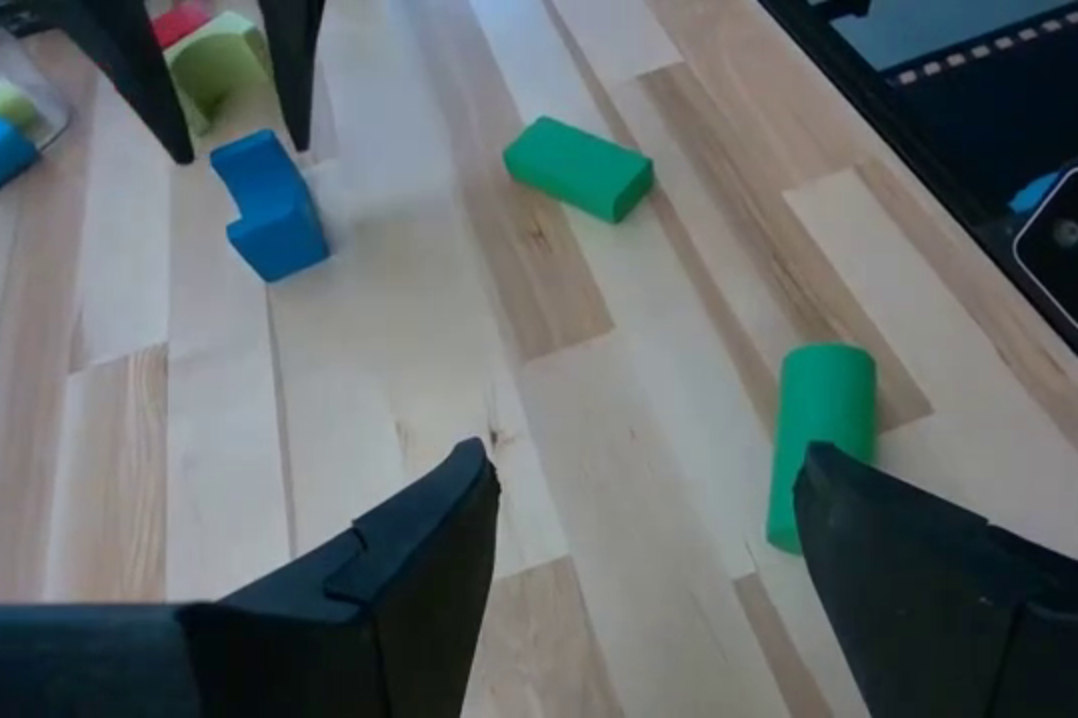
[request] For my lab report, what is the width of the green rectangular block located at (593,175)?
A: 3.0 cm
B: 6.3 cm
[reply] A
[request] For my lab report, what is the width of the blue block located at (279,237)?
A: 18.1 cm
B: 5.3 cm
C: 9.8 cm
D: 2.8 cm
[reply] D
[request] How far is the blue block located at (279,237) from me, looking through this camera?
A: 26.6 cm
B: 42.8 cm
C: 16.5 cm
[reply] A
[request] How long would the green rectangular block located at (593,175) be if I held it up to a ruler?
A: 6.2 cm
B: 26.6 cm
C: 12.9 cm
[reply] A
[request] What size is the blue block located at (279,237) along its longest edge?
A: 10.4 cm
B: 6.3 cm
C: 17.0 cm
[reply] B
